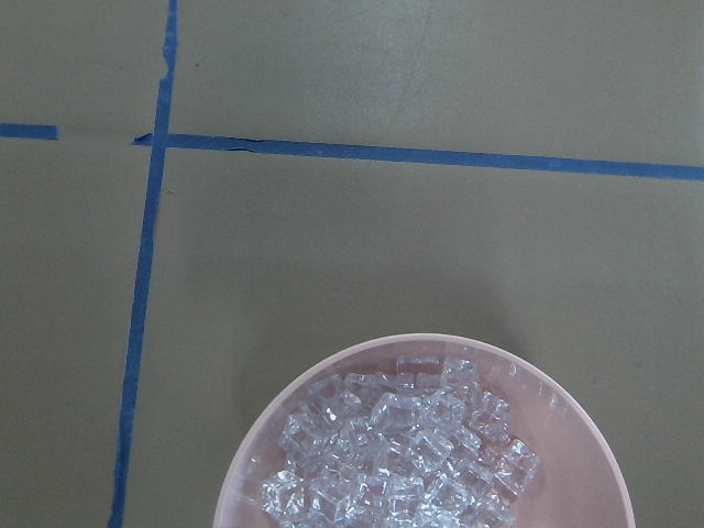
- From this vantage point, how far off is the spot at pixel (413, 35)? Report lengths in centimeters.
- 37.9 cm.
- What's the distance between the pink bowl at (593, 463) and the spot at pixel (662, 399)? Report lengths in centimeters.
- 13.2 cm.
- How far off is the pink bowl at (593, 463) from whoever took this picture? Report lengths in centimeters.
- 25.8 cm.
- hey which is further back, the spot at pixel (644, 90) or the spot at pixel (578, 415)
- The spot at pixel (644, 90).
- i need the depth for the spot at pixel (164, 474)
Report lengths in centimeters.
- 33.5 cm.
- How far does the spot at pixel (32, 506) sit from the spot at pixel (164, 474)? Report lengths in centimeters.
- 8.7 cm.
- Calculate the distance from the spot at pixel (413, 35) to the spot at pixel (644, 90). Report lengths in centimeters.
- 17.7 cm.
- For this image, determine the depth of the spot at pixel (32, 506). Report lengths in centimeters.
- 33.0 cm.
